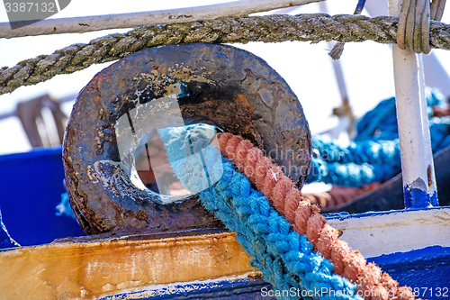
Prompt: Hey, how wide's the rusted fairlead?
(a) 0.917 m (b) 1.479 m (c) 0.568 m (d) 0.352 m
Response: d

Prompt: Let me know the depth of the white metal pole at pixel <427, 139>.
(a) 0.534 m (b) 1.103 m (c) 0.259 m (d) 0.125 m
Response: b

